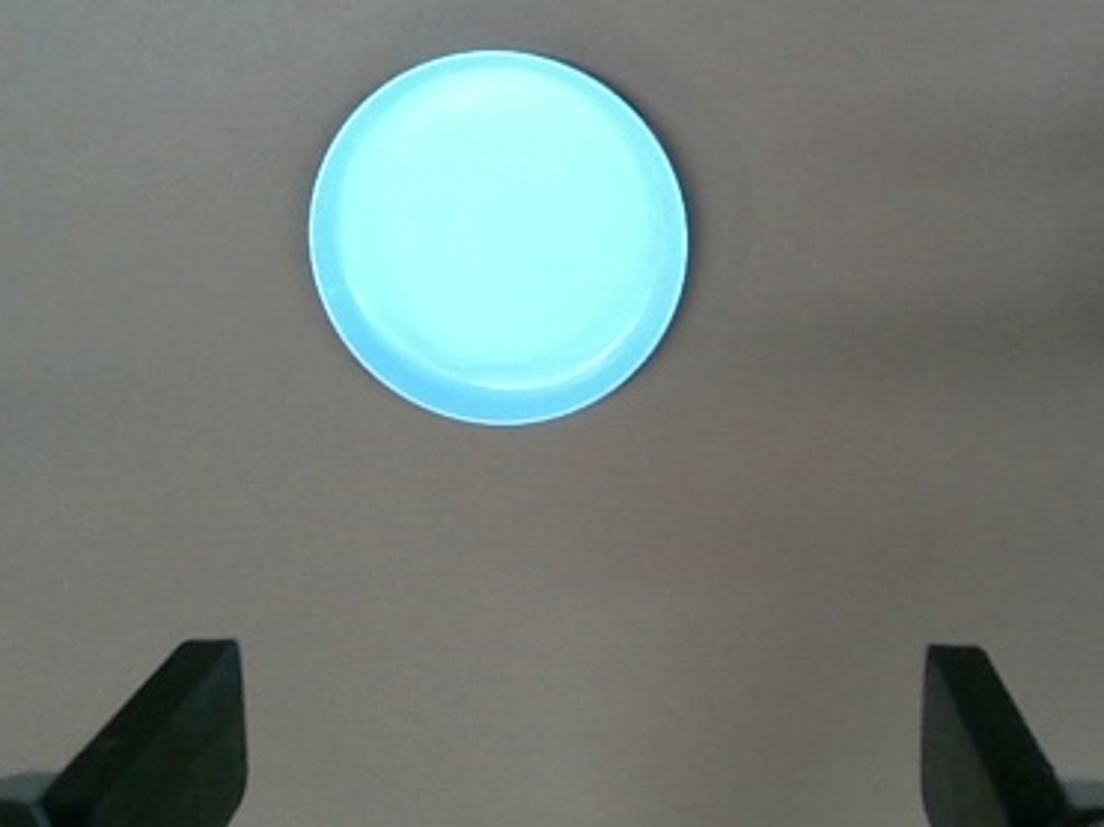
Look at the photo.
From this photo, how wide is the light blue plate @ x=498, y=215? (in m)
Approximately 0.184 m
